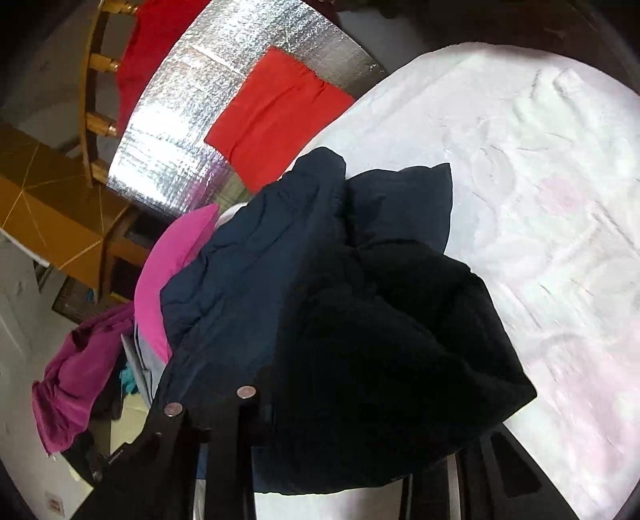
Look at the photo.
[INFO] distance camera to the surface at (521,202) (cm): 12.8
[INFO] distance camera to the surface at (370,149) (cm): 30.9
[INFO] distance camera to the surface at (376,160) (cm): 28.6
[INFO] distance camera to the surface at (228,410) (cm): 6.8
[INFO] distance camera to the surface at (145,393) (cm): 60.2
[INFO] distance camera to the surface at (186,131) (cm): 68.0
